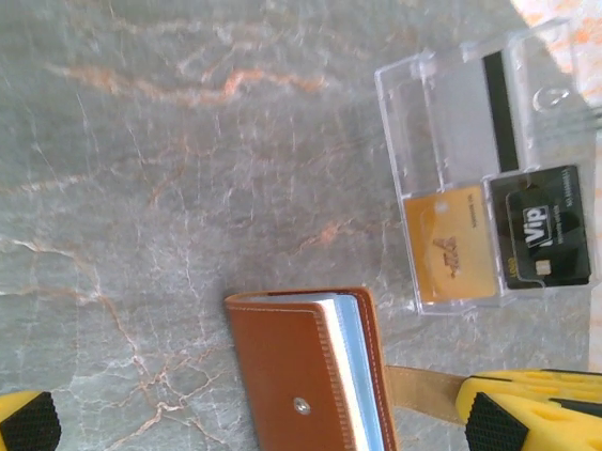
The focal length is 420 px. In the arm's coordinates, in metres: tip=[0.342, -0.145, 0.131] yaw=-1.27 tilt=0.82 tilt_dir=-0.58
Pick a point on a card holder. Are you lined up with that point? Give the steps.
Card holder: pixel (287, 358)
Going straight down, the gripper lands at: (90, 343)
Error right in the image ~ 0.078 m
Error up in the image ~ -0.011 m
Image right, in the arm's axes = (cos(yaw), sin(yaw)) = (cos(-1.27), sin(-1.27)) = (0.296, -0.955)
Image up, in the arm's axes = (-sin(yaw), cos(yaw)) = (0.955, 0.296)
Move = error right * image right + error up * image up = 0.078 * (0.296, -0.955) + (-0.011) * (0.955, 0.296) = (0.013, -0.078) m
Target = tip + move = (0.342, -0.145) + (0.013, -0.078) = (0.355, -0.223) m
Distance to move = sqrt(0.013**2 + (-0.078)**2) = 0.079 m
Lined up (within 0.02 m)? 0.079 >= 0.02, so no
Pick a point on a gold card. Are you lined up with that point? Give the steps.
Gold card: pixel (448, 221)
Going straight down, the gripper lands at: (90, 343)
Error right in the image ~ 0.259 m
Error up in the image ~ 0.068 m
Image right, in the arm's axes = (cos(yaw), sin(yaw)) = (cos(-1.27), sin(-1.27)) = (0.296, -0.955)
Image up, in the arm's axes = (-sin(yaw), cos(yaw)) = (0.955, 0.296)
Move = error right * image right + error up * image up = 0.259 * (0.296, -0.955) + 0.068 * (0.955, 0.296) = (0.142, -0.227) m
Target = tip + move = (0.342, -0.145) + (0.142, -0.227) = (0.484, -0.372) m
Distance to move = sqrt(0.142**2 + (-0.227)**2) = 0.268 m
Lined up (within 0.02 m)? 0.268 >= 0.02, so no
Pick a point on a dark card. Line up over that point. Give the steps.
Dark card: pixel (538, 203)
Going straight down, the gripper lands at: (90, 343)
Error right in the image ~ 0.304 m
Error up in the image ~ 0.080 m
Image right, in the arm's axes = (cos(yaw), sin(yaw)) = (cos(-1.27), sin(-1.27)) = (0.296, -0.955)
Image up, in the arm's axes = (-sin(yaw), cos(yaw)) = (0.955, 0.296)
Move = error right * image right + error up * image up = 0.304 * (0.296, -0.955) + 0.080 * (0.955, 0.296) = (0.166, -0.267) m
Target = tip + move = (0.342, -0.145) + (0.166, -0.267) = (0.508, -0.412) m
Distance to move = sqrt(0.166**2 + (-0.267)**2) = 0.314 m
Lined up to begin with (within 0.02 m)? 0.314 >= 0.02, so no
